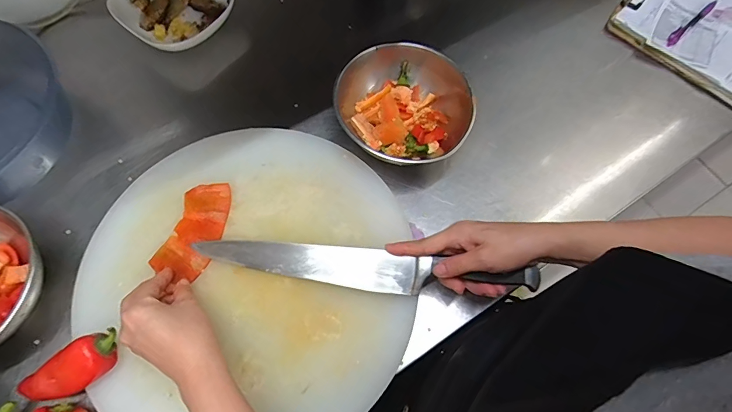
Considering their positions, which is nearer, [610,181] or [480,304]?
[480,304]

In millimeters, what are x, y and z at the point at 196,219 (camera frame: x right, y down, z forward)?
(-197, 15, 468)

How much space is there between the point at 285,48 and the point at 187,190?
1.628 feet

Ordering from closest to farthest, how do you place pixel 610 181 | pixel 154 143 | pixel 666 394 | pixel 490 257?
pixel 666 394 < pixel 490 257 < pixel 154 143 < pixel 610 181

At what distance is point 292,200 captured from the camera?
1.596 feet

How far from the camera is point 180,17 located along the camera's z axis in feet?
1.958

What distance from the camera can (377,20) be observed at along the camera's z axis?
70.8 cm

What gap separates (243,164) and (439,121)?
259 millimetres

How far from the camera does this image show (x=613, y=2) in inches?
25.58

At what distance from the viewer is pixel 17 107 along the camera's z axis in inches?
21.10

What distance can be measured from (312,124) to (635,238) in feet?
1.293

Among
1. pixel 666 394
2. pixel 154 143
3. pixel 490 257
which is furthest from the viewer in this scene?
pixel 154 143

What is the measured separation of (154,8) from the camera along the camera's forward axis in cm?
58.9

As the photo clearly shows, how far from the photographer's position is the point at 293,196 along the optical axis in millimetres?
489

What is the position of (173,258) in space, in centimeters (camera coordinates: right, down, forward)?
(-21.5, 5.8, 45.2)

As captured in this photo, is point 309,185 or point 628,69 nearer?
point 309,185

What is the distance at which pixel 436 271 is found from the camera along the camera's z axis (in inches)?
16.35

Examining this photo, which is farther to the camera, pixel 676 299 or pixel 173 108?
pixel 173 108

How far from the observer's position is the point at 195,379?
1.129 ft

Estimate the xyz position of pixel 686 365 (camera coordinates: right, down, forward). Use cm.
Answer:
(15.3, 7.6, 19.8)

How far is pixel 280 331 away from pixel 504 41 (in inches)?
20.54

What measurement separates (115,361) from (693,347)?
45.9 cm

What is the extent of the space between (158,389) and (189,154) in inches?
10.43
